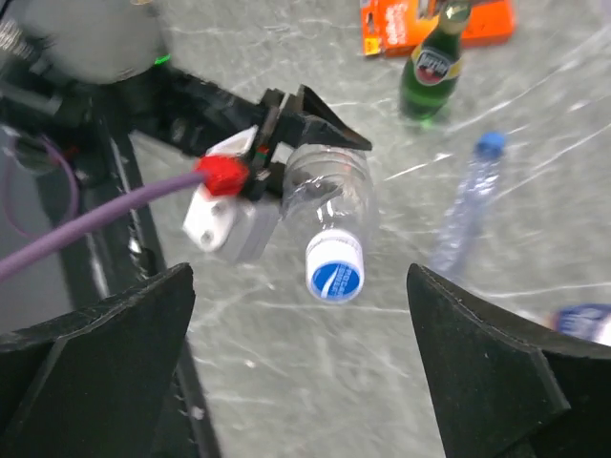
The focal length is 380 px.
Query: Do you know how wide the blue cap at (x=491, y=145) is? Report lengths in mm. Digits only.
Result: 32
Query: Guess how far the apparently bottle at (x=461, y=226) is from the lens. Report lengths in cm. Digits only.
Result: 50.3
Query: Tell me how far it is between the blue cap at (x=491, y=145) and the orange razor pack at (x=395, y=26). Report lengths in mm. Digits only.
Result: 216
